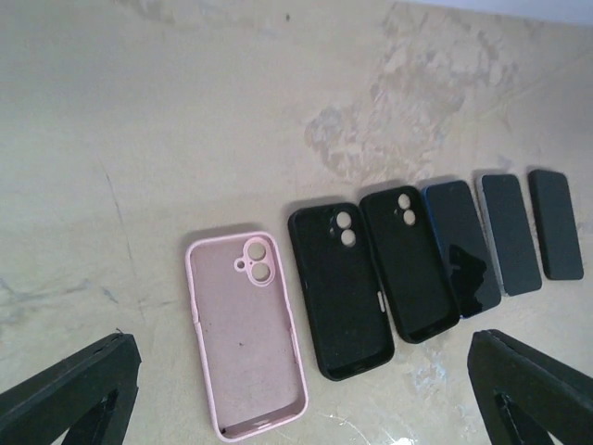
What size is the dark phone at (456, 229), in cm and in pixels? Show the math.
Real size ≈ 14.4 cm
Edge pixels: (443, 184), (482, 311)
Apparent size = √((482 - 443)² + (311 - 184)²) = 133 px
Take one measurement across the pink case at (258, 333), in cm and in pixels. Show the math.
Real size ≈ 7.8 cm
Edge pixels: (199, 344), (293, 327)
Apparent size = √((293 - 199)² + (344 - 327)²) = 96 px
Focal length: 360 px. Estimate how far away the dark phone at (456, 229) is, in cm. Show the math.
Depth = focal length × real size / apparent size = 360 × 14.4 / 133 = 39.0 cm
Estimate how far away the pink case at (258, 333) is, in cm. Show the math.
Depth = focal length × real size / apparent size = 360 × 7.8 / 96 = 29.2 cm
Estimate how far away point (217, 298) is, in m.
0.29
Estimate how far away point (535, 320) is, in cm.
42.9
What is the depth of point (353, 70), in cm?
39.6
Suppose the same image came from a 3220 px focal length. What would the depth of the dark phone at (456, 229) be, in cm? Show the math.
Depth = focal length × real size / apparent size = 3220 × 14.4 / 133 = 348.6 cm
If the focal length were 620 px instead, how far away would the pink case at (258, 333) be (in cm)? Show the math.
Depth = focal length × real size / apparent size = 620 × 7.8 / 96 = 50.4 cm
